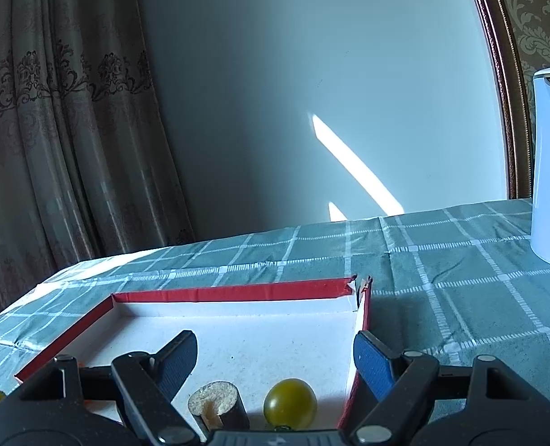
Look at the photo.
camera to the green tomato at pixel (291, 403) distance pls The green tomato at pixel (291, 403) sits about 18 centimetres away.
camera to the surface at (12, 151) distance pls The surface at (12, 151) sits about 79 centimetres away.
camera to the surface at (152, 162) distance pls The surface at (152, 162) sits about 131 centimetres away.
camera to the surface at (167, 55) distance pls The surface at (167, 55) sits about 123 centimetres away.
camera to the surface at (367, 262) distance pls The surface at (367, 262) sits about 42 centimetres away.
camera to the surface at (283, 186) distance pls The surface at (283, 186) sits about 120 centimetres away.
